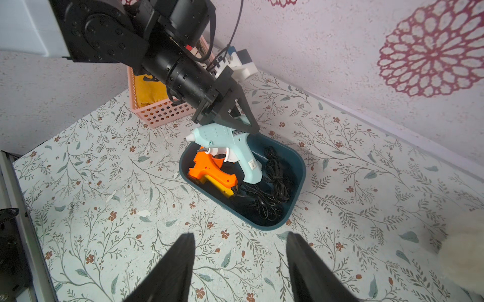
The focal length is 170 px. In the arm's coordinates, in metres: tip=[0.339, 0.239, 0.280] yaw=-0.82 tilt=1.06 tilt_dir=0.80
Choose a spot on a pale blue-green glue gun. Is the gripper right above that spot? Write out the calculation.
Pale blue-green glue gun: at (222, 140)
Spot straight below the gripper: (252, 262)
Offset right in the image: about -0.038 m
Offset up in the image: about 0.147 m
Image right, in the arm's axes = (cos(yaw), sin(yaw)) = (cos(-0.82), sin(-0.82)) = (0.682, -0.731)
Image up, in the arm's axes = (-sin(yaw), cos(yaw)) = (0.731, 0.682)
Move = offset right * image right + offset up * image up = -0.038 * (0.682, -0.731) + 0.147 * (0.731, 0.682) = (0.082, 0.128) m
New position = tip + move = (0.339, 0.239) + (0.082, 0.128) = (0.421, 0.367) m
Length of the move = sqrt(0.082^2 + 0.128^2) = 0.152 m
Lined up (within 0.02 m)? 0.152 >= 0.02, so no
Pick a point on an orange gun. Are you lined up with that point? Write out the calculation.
Orange gun: at (205, 171)
Spot straight below the gripper: (252, 262)
Offset right in the image: about -0.093 m
Offset up in the image: about 0.151 m
Image right, in the arm's axes = (cos(yaw), sin(yaw)) = (cos(-0.82), sin(-0.82)) = (0.682, -0.731)
Image up, in the arm's axes = (-sin(yaw), cos(yaw)) = (0.731, 0.682)
Move = offset right * image right + offset up * image up = -0.093 * (0.682, -0.731) + 0.151 * (0.731, 0.682) = (0.047, 0.171) m
New position = tip + move = (0.339, 0.239) + (0.047, 0.171) = (0.386, 0.410) m
Length of the move = sqrt(0.047^2 + 0.171^2) = 0.177 m
Lined up (within 0.02 m)? 0.177 >= 0.02, so no
